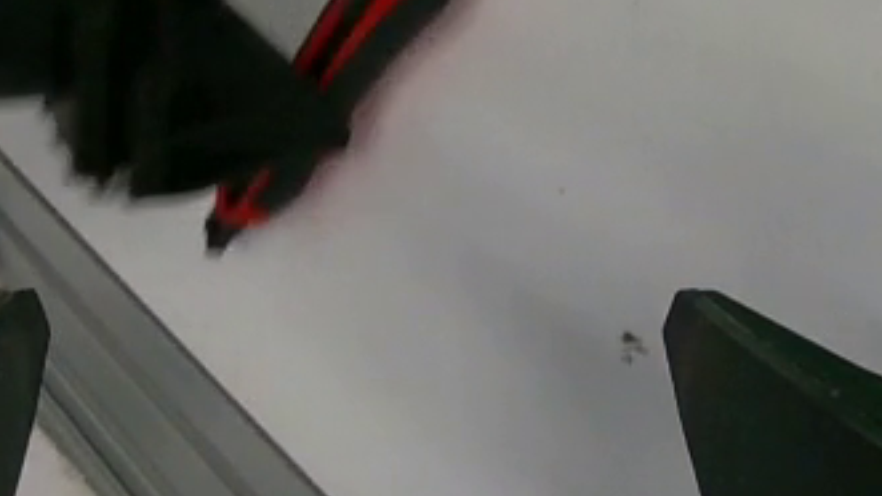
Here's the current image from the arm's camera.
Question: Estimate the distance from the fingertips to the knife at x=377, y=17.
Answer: About 22.3 cm straight-line.

